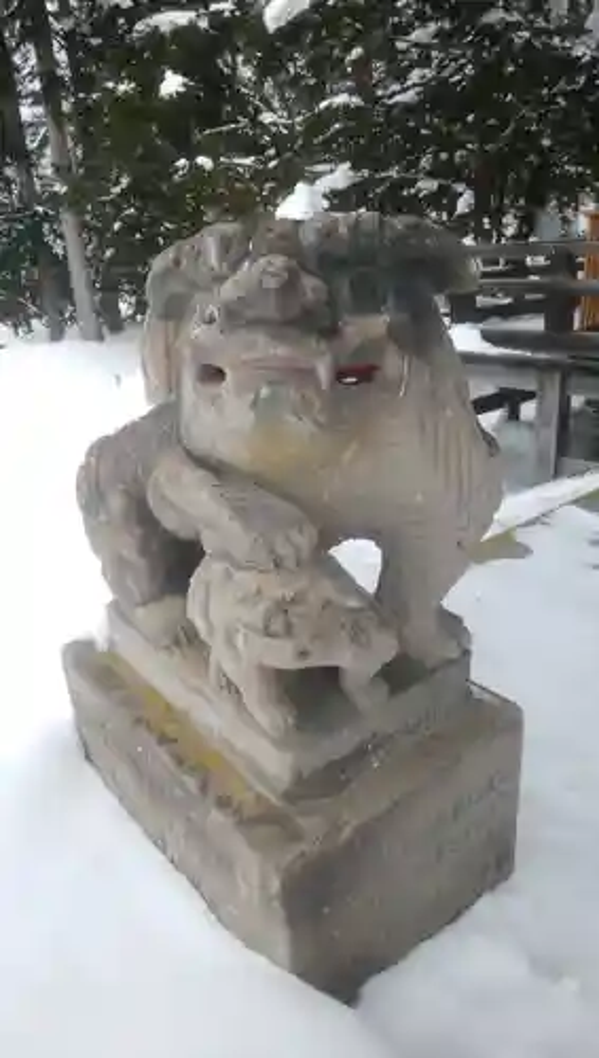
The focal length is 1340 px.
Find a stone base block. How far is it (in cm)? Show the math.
Pixel: (318, 849)
Endpoints: (89, 756), (509, 870)
Apparent span = sqrt((509 - 89)^2 + (870 - 756)^2) = 435 px
True span ≈ 59.7 cm
Depth = focal length * true span / apparent span = 1340 * 59.7 / 435 = 183.9 cm
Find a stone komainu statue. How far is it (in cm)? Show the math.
Pixel: (295, 455)
Endpoints: (261, 722), (329, 214)
Apparent span = sqrt((329 - 261)^2 + (722 - 214)^2) = 513 px
True span ≈ 64.0 cm
Depth = focal length * true span / apparent span = 1340 * 64.0 / 513 = 167.2 cm
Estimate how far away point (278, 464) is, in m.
1.650
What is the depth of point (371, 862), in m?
1.796
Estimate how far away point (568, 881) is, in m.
2.007
